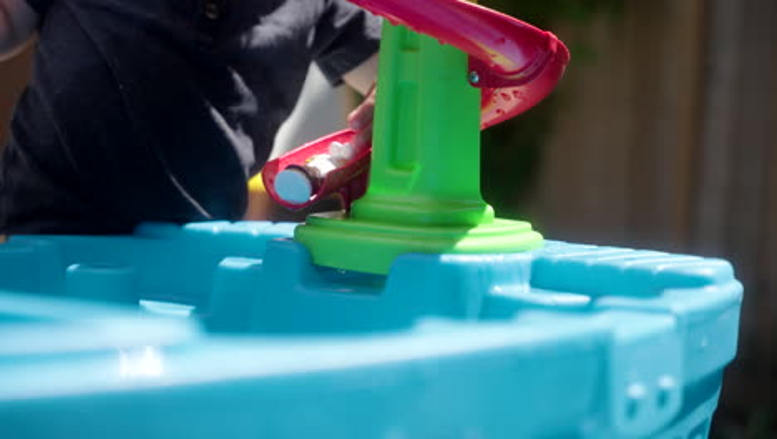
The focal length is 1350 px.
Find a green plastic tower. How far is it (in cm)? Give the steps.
Position in the image: (419, 170)
Edges: (386, 273), (439, 44)
Apparent size = sqrt((439 - 386)^2 + (273 - 44)^2) = 235 px
Physical size ≈ 15.0 cm
Depth = focal length * physical size / apparent size = 1350 * 15.0 / 235 = 86.2 cm
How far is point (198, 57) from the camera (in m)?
1.061
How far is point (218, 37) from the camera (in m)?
1.065
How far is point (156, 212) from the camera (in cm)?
107.6
